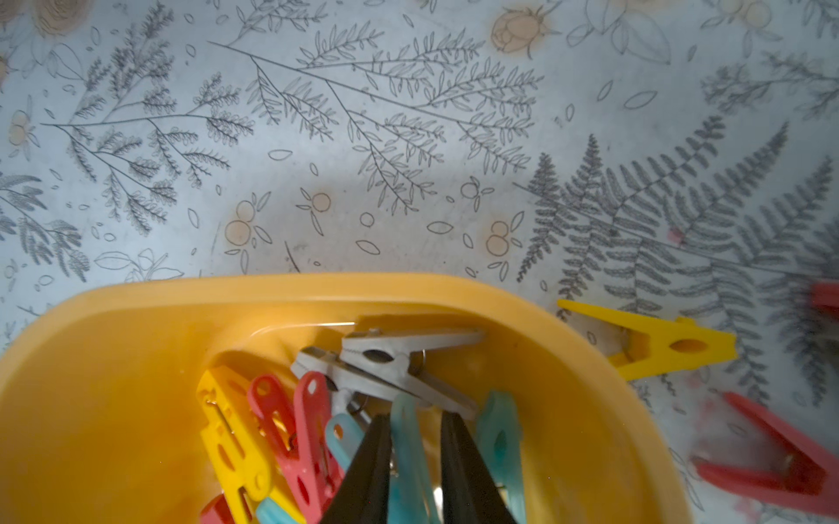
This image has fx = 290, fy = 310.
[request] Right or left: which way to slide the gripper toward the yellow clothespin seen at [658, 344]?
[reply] Right
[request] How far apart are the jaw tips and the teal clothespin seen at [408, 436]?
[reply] 0.004 m
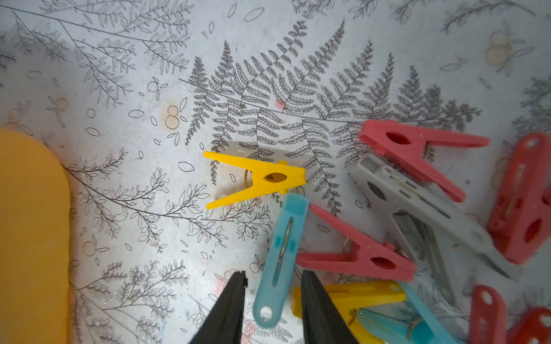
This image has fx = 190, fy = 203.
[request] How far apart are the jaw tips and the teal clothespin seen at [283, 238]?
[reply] 0.020 m
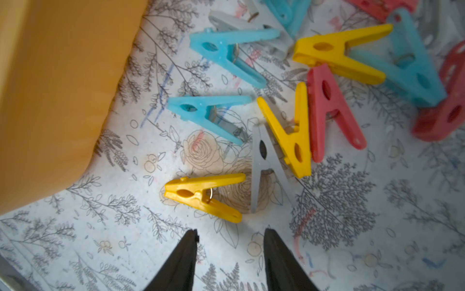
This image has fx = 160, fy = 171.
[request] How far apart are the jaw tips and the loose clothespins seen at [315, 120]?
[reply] 0.084 m
